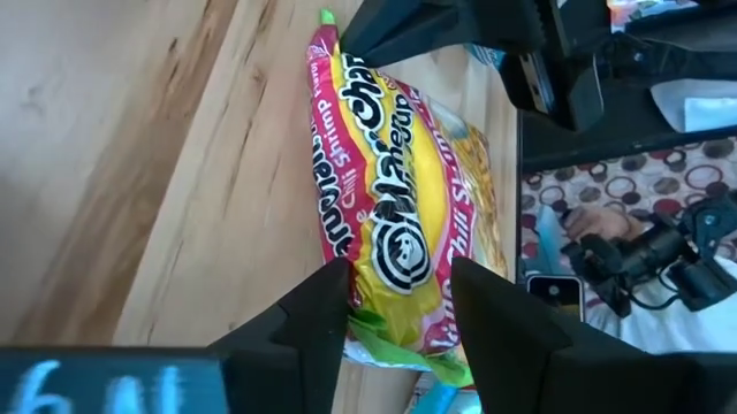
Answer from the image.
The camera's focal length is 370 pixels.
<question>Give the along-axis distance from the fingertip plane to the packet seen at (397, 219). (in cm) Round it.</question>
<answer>Approx. 1 cm</answer>
